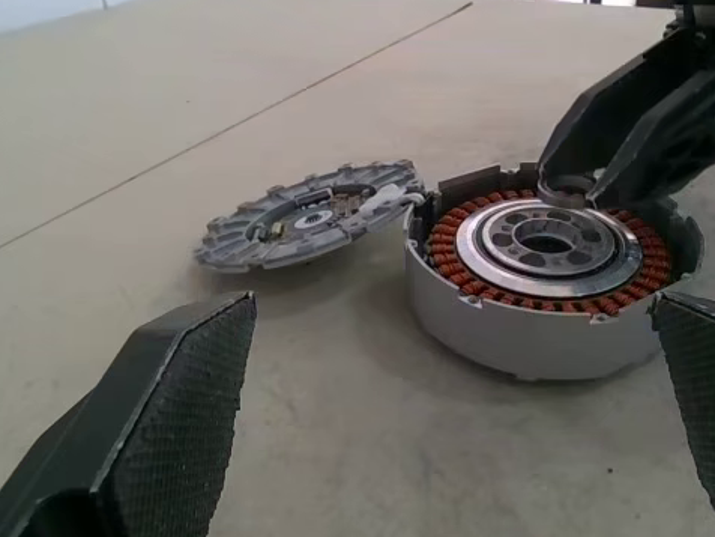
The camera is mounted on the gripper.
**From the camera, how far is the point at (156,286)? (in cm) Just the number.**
23.4

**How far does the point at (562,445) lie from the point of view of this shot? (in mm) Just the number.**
154

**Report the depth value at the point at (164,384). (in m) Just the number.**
0.071

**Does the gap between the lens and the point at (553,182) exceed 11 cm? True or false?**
True

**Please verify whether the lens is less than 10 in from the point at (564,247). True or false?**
True

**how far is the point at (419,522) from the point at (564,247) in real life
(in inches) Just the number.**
4.0

